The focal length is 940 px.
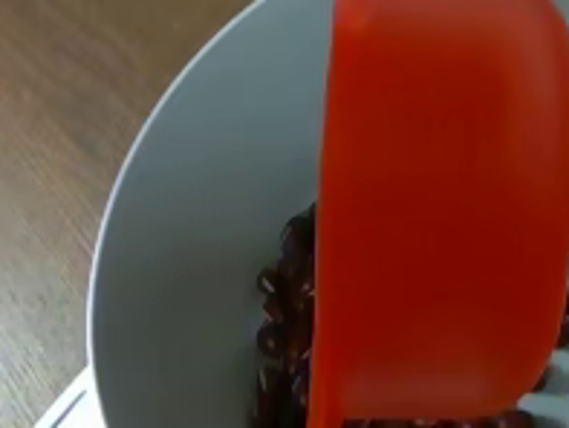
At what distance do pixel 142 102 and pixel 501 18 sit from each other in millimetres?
206

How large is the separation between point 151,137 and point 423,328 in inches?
3.56

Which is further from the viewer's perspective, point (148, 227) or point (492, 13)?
point (148, 227)

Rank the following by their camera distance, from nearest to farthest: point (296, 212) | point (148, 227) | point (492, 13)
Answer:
point (492, 13) < point (148, 227) < point (296, 212)

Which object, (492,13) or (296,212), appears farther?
(296,212)

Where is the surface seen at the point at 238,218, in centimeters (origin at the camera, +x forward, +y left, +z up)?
(19.6, 0.9, -0.1)

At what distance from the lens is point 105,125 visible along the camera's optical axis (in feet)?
1.007

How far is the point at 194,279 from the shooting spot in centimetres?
18.9

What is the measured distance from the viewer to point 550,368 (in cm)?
17.4

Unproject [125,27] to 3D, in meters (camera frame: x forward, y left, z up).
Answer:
(0.318, 0.052, 0.060)

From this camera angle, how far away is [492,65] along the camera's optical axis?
0.105 metres

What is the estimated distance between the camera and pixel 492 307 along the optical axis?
0.340 ft

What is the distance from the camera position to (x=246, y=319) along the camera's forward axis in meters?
0.196

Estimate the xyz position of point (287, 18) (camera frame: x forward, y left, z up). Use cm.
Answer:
(18.0, -0.1, 3.6)

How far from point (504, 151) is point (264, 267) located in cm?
10.3

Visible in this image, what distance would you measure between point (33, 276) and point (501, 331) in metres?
0.220

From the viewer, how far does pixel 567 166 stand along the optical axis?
0.345ft

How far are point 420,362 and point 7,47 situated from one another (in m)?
0.271

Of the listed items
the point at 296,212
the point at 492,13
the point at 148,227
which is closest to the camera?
the point at 492,13

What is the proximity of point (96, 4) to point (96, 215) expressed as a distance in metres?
0.078

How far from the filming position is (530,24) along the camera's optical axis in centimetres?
10.9

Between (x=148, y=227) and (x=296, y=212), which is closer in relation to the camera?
(x=148, y=227)

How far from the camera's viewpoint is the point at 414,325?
103mm
